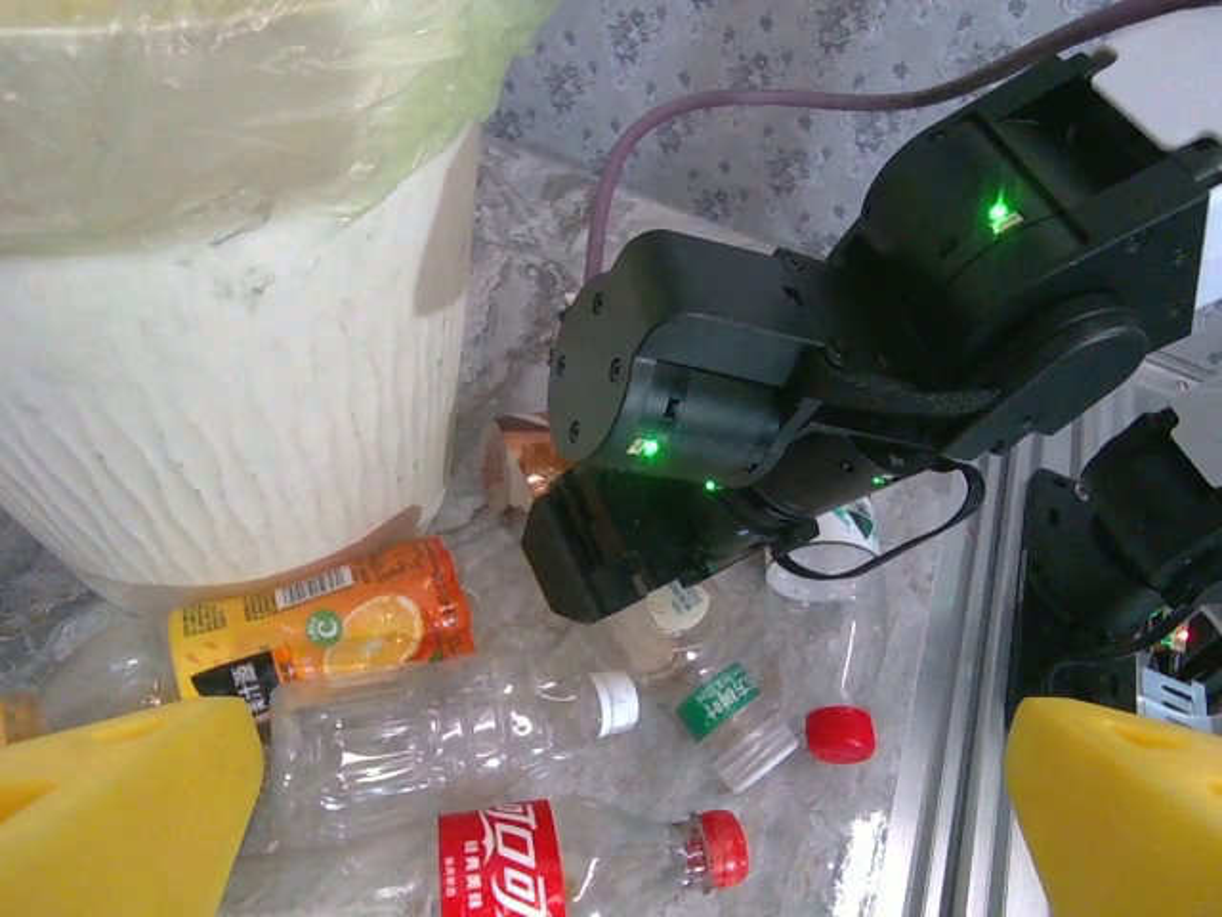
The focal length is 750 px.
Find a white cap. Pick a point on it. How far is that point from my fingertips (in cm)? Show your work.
Where the fingertips would meet: pixel (630, 741), depth ≈ 9.3 cm
White cap: pixel (617, 692), depth ≈ 35.5 cm
Forward = object depth - fingertip depth = 35.5 - 9.3 = 26.2 cm
Right of the fingertips ≈ -0.3 cm
Down from the fingertips ≈ 7.5 cm
Straight-line distance = √(forward² + right² + down²) = √(26.2² + (-0.3)² + 7.5²) = 27.3 cm
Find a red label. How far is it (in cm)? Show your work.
Location: (499, 851)
Edges: (440, 858), (560, 858)
Span in the image = 560 - 440 = 120 px
Physical span ≈ 4.5 cm
Distance from the camera = focal length · physical span / span in the image = 750 · 4.5 / 120 = 28.1 cm
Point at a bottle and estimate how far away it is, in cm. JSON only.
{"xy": [575, 858], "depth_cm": 29.1}
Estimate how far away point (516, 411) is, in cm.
49.9
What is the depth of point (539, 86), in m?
0.730
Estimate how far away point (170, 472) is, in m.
0.265
